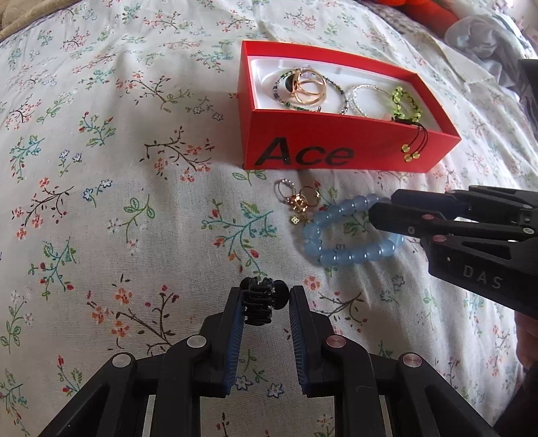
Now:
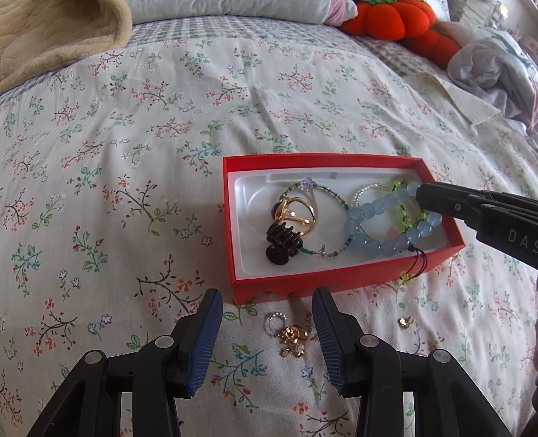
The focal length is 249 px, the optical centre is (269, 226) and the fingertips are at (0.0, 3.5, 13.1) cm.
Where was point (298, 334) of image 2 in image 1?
[307, 201]
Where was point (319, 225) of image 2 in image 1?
[325, 101]
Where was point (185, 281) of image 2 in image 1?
[194, 147]
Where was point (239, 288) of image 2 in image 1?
[257, 122]
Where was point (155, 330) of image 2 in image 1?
[158, 191]
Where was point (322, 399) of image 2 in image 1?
[333, 276]
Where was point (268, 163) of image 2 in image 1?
[282, 51]
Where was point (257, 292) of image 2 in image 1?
[271, 138]
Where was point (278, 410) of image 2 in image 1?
[288, 281]
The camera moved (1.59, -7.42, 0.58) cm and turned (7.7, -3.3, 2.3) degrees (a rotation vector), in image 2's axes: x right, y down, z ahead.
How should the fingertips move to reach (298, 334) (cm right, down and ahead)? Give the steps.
Same point in image 1: (307, 201)
Lens distortion: too large to triangulate
Depth ≈ 16.7 cm
Right of the camera ≈ 2.1 cm
Down from the camera ≈ 7.8 cm
Offset = (right, down, depth) - fingertips = (2.1, 7.8, 16.7) - (0.0, 3.5, 13.1) = (2.1, 4.3, 3.6) cm
Would the fingertips close on that exact spot? no
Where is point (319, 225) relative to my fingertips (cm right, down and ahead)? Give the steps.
Same point in image 1: (325, 101)
Lens distortion: too large to triangulate
Depth ≈ 17.3 cm
Right of the camera = (x - centre x) * depth / focal length = (319 - 269) * 17.3 / 249 = 3.5 cm
Down from the camera = (y - centre y) * depth / focal length = (225 - 226) * 17.3 / 249 = -0.1 cm
Offset = (right, down, depth) - fingertips = (3.5, -0.1, 17.3) - (0.0, 3.5, 13.1) = (3.5, -3.6, 4.2) cm
Would the fingertips close on that exact spot? no
